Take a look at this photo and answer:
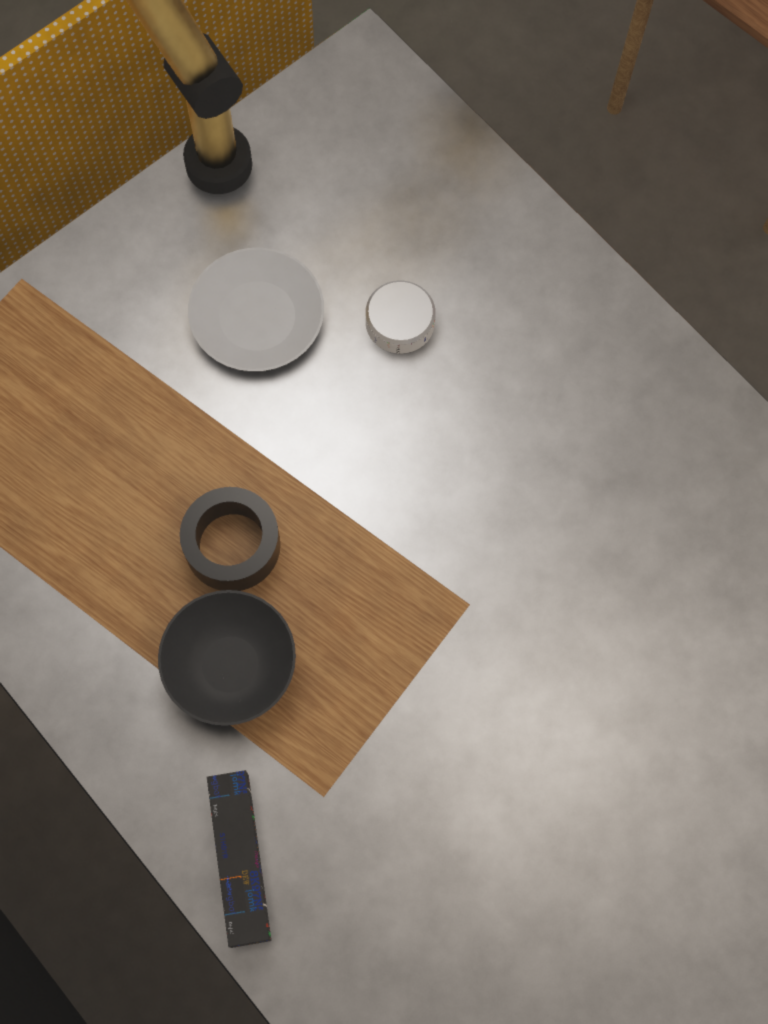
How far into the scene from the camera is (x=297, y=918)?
1.546 m

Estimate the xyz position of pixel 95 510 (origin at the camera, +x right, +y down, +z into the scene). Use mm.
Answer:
(-338, -2, 1684)

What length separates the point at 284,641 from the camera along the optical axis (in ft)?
5.276

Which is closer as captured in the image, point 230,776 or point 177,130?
point 230,776

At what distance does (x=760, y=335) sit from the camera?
8.589 ft

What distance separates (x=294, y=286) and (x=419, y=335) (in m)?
0.172

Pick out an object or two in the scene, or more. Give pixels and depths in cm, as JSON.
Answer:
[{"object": "plate", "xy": [256, 309], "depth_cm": 176.4}, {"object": "can", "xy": [400, 317], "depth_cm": 172.9}]

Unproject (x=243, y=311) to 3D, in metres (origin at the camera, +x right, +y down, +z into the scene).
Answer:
(-0.172, -0.246, 1.762)

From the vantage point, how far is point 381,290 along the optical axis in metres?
1.739

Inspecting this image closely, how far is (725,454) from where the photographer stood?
5.633ft

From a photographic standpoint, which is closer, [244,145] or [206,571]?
[206,571]

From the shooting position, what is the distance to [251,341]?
175.0 centimetres

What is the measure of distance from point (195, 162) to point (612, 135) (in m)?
1.199

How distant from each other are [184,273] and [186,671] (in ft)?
1.653

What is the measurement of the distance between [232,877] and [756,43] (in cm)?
203.9

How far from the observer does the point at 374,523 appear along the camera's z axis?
66.33 inches

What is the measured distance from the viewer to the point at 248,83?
6.967ft

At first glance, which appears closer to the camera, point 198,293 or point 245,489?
point 245,489
